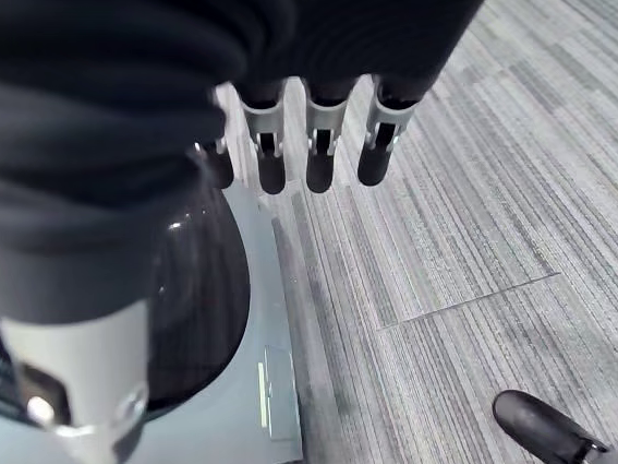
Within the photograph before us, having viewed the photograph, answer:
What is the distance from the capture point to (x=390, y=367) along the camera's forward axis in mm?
540

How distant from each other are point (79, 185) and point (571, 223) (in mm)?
654

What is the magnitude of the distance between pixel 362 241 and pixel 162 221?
2.042ft

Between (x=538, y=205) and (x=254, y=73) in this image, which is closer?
(x=254, y=73)

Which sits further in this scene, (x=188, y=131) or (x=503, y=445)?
(x=503, y=445)

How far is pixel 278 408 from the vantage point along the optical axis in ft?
1.665

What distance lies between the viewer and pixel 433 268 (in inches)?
23.10

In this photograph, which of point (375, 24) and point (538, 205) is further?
point (538, 205)

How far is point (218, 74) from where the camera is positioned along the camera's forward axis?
0.208 ft

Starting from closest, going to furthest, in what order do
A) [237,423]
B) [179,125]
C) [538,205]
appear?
1. [179,125]
2. [237,423]
3. [538,205]

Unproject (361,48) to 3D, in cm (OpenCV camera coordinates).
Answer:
(1.1, -3.8, 7.4)

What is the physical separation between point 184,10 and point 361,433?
0.588m

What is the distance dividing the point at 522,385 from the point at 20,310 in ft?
1.857

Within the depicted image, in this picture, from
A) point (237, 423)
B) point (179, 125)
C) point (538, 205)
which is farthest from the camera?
point (538, 205)

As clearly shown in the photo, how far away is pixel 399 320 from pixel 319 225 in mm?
274

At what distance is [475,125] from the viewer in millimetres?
697

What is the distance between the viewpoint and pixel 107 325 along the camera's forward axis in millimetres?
69

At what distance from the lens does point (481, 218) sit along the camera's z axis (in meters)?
0.594

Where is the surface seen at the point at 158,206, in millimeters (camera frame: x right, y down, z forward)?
(-28, -5, 65)

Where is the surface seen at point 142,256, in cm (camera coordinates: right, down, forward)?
(-3.3, 0.5, 6.7)

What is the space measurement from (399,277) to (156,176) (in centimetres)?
58.0

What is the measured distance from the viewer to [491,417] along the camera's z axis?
45.6 cm

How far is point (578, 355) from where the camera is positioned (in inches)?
17.62
